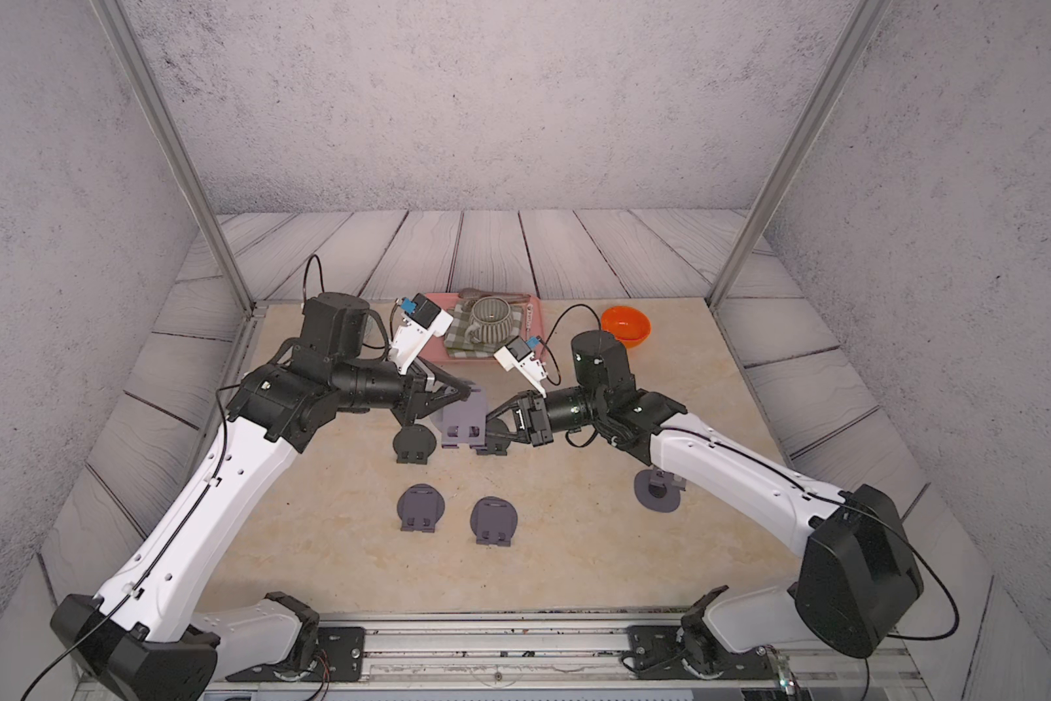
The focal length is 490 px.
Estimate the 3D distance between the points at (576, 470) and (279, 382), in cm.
64.7
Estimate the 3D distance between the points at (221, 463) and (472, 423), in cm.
31.1
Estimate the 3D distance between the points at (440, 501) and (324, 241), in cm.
63.5
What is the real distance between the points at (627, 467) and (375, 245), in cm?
72.4
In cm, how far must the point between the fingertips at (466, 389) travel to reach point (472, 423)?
4.6
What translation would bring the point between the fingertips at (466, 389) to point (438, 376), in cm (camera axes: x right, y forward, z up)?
-3.6, -4.4, 2.0
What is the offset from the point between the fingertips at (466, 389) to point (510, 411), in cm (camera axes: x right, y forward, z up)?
6.0, 3.7, -3.4
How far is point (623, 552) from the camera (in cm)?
85.3
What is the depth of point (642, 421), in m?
0.596
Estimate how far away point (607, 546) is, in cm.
85.5
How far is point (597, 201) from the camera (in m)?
1.065
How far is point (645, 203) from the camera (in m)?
1.066
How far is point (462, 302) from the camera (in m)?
1.213
